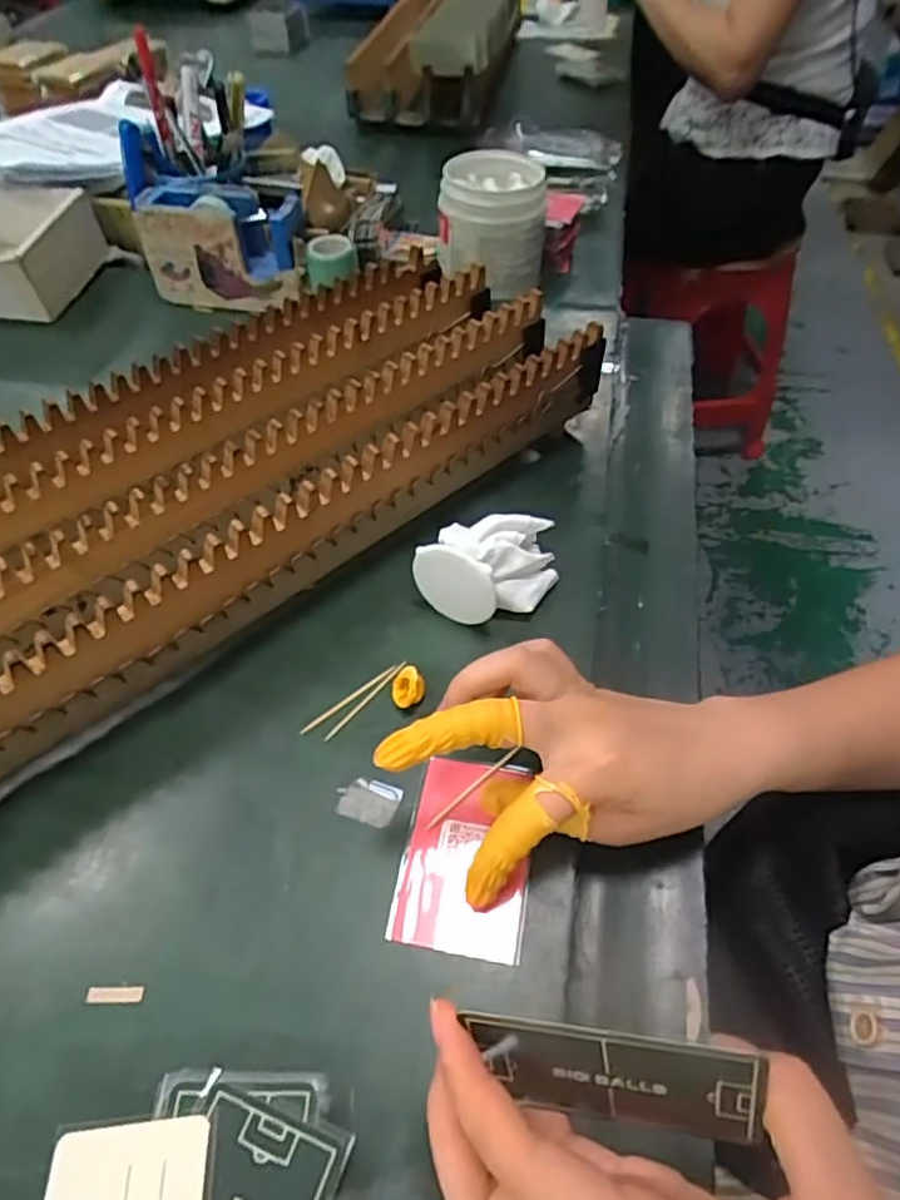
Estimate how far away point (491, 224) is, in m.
0.608
